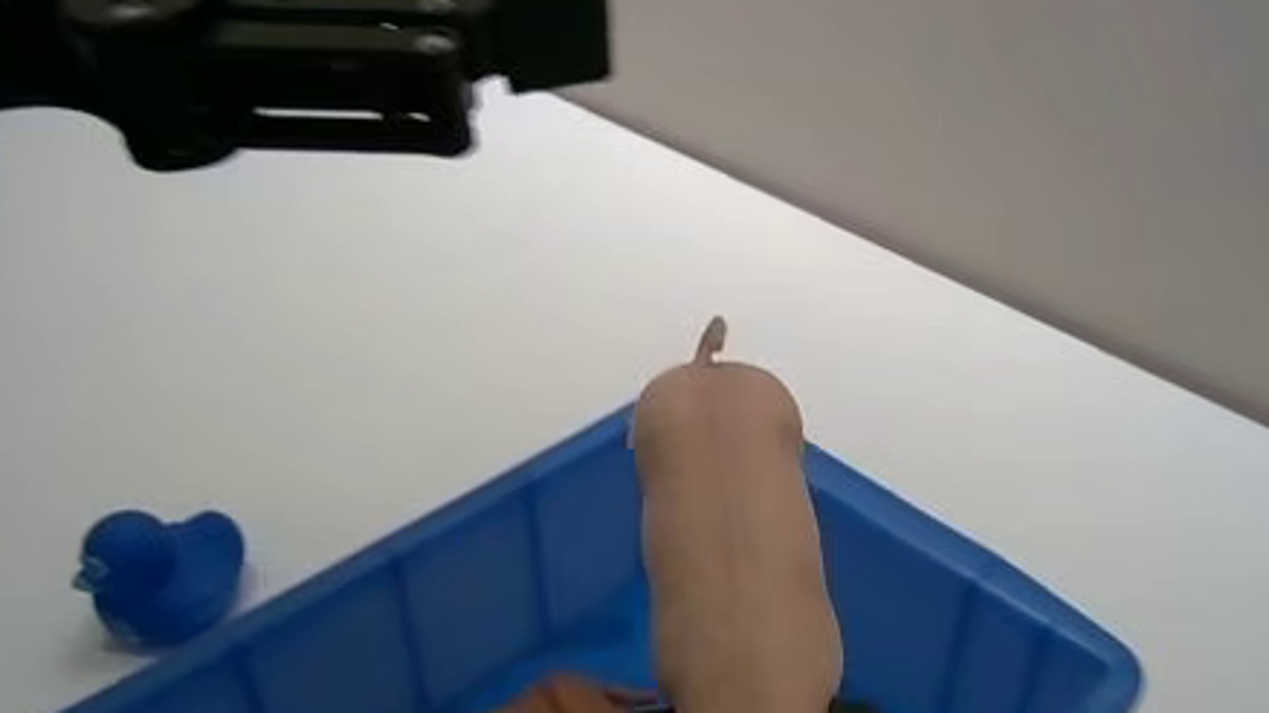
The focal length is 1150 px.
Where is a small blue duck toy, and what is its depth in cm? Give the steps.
Pixel: (157, 578)
Edges: (76, 579), (239, 579)
Apparent span = 239 - 76 = 163 px
Actual span ≈ 5.1 cm
Distance from the camera = focal length · actual span / apparent span = 1150 · 5.1 / 163 = 36.0 cm
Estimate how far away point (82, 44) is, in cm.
16.2
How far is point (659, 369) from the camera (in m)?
0.519
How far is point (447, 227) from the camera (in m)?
0.611
